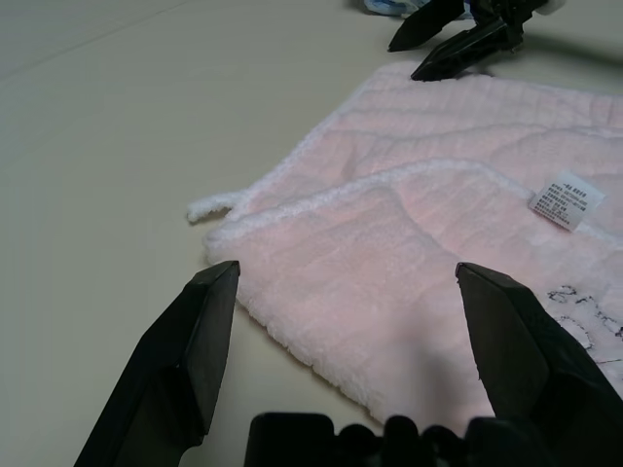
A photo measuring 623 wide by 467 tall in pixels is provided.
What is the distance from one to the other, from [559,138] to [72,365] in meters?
0.337

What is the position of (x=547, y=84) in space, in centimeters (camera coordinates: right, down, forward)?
(21.0, -13.6, 33.7)

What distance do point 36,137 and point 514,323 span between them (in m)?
0.335

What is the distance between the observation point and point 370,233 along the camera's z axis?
208mm

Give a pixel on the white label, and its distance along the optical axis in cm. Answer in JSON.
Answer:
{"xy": [567, 198], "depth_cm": 21.7}

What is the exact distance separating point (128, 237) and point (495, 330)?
0.646 ft

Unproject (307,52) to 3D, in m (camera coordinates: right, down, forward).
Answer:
(-0.003, -0.184, 0.378)

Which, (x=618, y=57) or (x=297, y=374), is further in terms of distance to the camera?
(x=618, y=57)

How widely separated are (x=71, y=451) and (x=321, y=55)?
14.16 inches

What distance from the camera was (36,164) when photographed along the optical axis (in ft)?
0.870

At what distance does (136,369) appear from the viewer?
0.241 ft

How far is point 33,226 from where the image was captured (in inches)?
8.94

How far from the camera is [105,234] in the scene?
0.222 metres

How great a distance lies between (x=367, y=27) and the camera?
1.378 ft

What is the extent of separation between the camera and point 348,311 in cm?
17.8

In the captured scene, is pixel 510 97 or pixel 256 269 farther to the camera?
pixel 510 97

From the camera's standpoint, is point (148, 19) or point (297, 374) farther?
point (148, 19)

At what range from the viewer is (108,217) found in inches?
9.07
